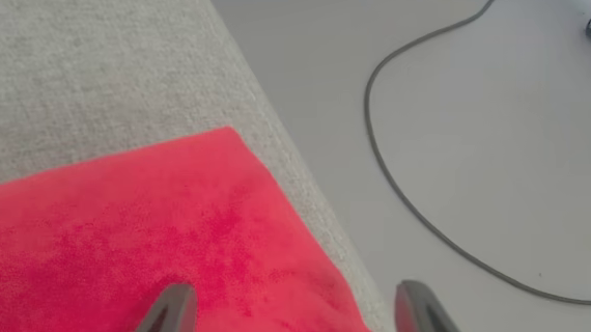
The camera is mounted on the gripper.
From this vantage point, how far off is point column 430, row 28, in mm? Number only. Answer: 639
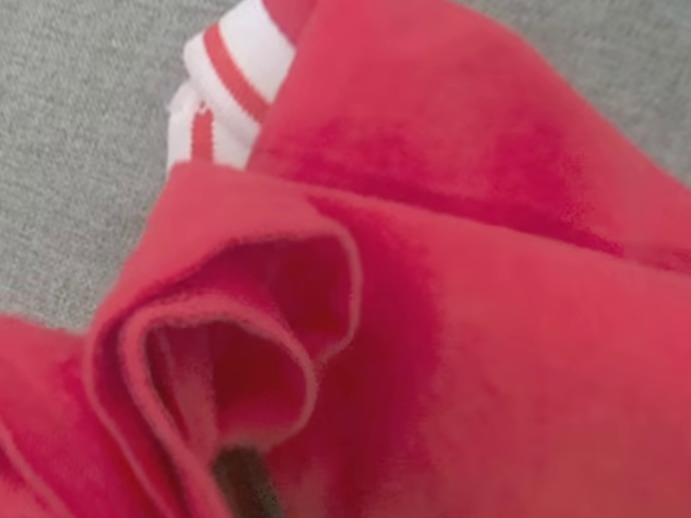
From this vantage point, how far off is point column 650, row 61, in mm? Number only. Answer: 143
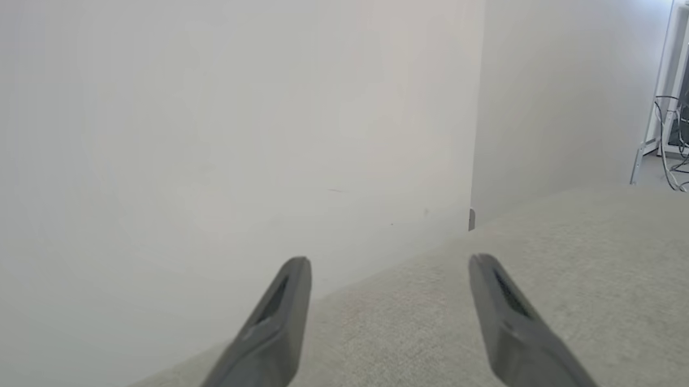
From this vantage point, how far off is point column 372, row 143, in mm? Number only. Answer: 493
